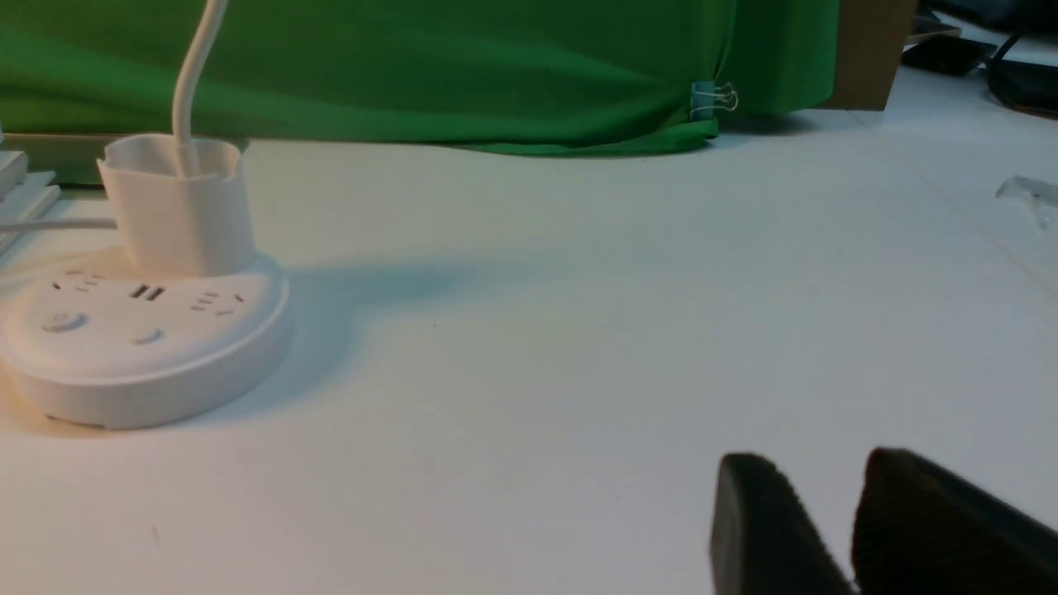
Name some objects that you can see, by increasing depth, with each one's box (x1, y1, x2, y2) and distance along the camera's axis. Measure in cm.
- white desk lamp: [0, 0, 295, 429]; 35.5 cm
- green cloth: [0, 0, 837, 155]; 60.5 cm
- brown cardboard box: [820, 0, 917, 111]; 70.7 cm
- black cable: [986, 0, 1058, 119]; 80.6 cm

